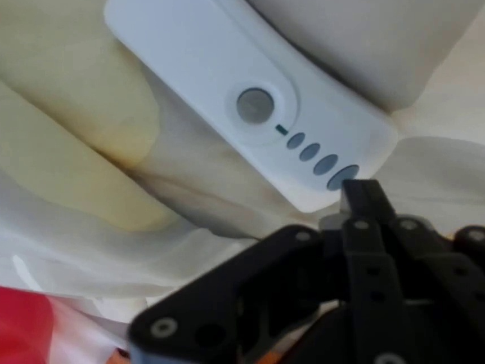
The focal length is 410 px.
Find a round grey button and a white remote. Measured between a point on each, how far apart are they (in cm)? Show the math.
Round grey button: at (256, 106), depth ≈ 16.6 cm
White remote: at (207, 54), depth ≈ 15.8 cm
Offset in the image plane ≈ 2.6 cm
Depth offset = 16.6 - 15.8 = 0.8 cm
Distance = √(offset in the image plane² + depth offset²) = √(2.6² + 0.8²) = 2.7 cm
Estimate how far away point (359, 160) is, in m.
0.18
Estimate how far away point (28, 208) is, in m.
0.17
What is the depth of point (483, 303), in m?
0.09
